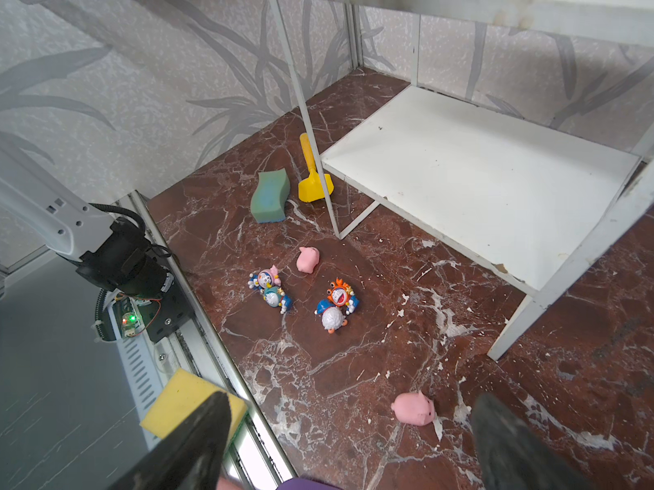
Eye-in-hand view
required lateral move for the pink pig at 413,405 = right
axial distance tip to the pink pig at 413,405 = 141 millimetres
